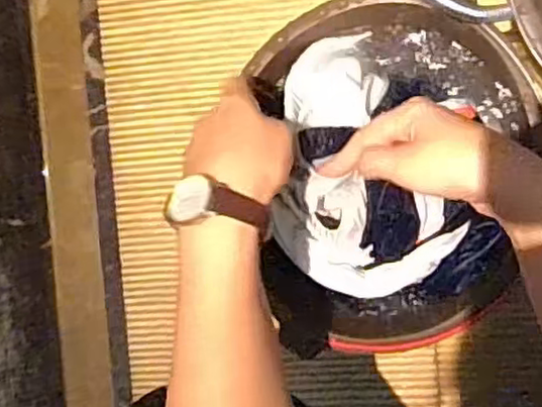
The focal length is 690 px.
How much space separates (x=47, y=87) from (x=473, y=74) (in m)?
0.52

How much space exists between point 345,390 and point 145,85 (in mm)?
405

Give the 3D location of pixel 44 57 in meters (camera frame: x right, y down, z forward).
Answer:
(-0.255, -0.173, 0.848)

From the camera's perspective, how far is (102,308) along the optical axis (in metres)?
0.86

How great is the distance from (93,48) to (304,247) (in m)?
0.43

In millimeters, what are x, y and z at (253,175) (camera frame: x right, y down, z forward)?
(-7, -18, 422)

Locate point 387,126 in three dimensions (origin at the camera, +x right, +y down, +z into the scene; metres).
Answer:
(0.078, -0.051, 0.442)

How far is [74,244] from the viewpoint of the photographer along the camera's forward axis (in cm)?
85.9

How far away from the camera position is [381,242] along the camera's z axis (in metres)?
0.51

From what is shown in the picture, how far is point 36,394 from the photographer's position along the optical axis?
0.83 meters

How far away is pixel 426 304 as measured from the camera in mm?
573

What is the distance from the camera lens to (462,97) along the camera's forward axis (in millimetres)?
567

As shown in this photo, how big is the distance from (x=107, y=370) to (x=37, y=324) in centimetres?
9.5

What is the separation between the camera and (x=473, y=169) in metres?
0.39

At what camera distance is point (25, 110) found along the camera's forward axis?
0.83 meters

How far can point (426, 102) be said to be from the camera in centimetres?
42.1
